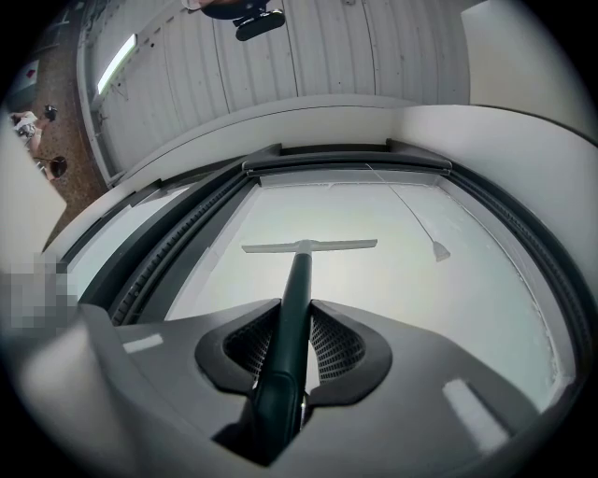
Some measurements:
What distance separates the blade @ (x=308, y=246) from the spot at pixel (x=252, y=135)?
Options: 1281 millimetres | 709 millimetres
1281 millimetres
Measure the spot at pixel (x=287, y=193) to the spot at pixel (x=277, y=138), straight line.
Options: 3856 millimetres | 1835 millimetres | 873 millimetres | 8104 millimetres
873 millimetres
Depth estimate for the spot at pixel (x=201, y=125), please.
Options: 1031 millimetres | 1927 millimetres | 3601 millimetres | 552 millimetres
1031 millimetres
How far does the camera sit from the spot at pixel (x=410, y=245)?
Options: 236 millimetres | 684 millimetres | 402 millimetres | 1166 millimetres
236 millimetres
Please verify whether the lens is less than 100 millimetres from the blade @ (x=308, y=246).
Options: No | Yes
No
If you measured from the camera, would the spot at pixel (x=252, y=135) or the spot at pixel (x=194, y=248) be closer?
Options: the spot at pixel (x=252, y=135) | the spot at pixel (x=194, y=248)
the spot at pixel (x=194, y=248)
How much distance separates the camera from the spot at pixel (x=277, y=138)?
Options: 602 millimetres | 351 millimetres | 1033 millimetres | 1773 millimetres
1033 millimetres
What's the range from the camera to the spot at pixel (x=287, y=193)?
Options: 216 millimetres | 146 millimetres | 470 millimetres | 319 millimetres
470 millimetres
